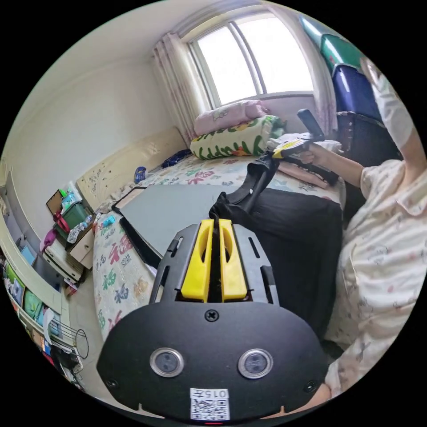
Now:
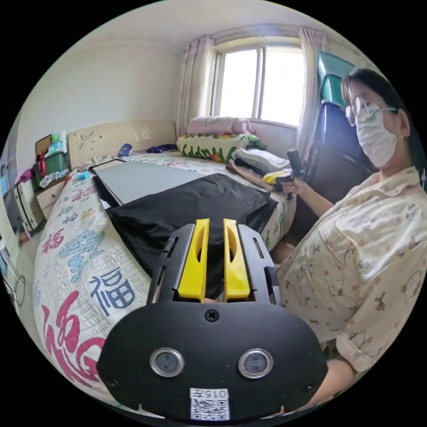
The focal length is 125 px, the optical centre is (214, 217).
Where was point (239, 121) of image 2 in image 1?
[252, 104]
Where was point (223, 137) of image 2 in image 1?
[241, 127]
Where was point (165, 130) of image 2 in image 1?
[171, 139]
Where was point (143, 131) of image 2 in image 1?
[150, 148]
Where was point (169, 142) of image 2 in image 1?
[180, 149]
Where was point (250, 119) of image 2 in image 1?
[258, 98]
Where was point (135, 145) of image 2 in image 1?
[148, 165]
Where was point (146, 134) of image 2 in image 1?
[154, 150]
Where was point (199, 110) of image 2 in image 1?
[199, 107]
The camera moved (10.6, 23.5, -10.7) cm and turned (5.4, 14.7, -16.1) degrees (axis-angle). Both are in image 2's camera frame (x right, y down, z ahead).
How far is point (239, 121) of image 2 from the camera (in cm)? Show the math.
Match in image 1: (252, 104)
Lens distortion: too large to triangulate
Depth by eye ≈ 128.9 cm
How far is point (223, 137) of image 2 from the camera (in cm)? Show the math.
Match in image 1: (241, 127)
Lens distortion: too large to triangulate
Depth by eye ≈ 138.5 cm
